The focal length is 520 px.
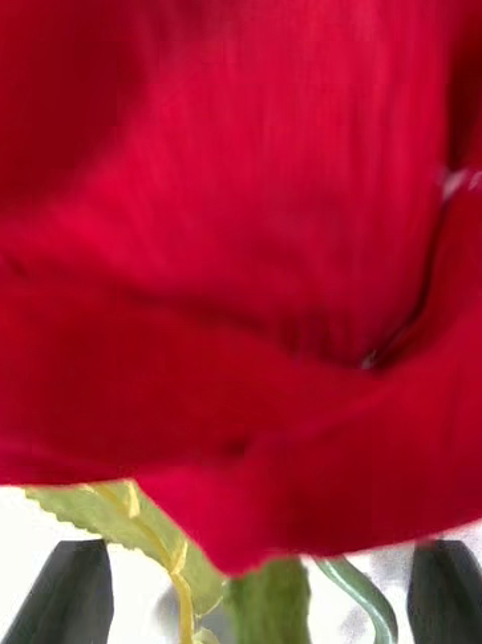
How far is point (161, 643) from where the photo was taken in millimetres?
125

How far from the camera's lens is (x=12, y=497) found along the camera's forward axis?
11.5cm

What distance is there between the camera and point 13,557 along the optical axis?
119 millimetres

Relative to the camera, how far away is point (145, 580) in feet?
0.393

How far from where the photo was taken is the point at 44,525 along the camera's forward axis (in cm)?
11.6
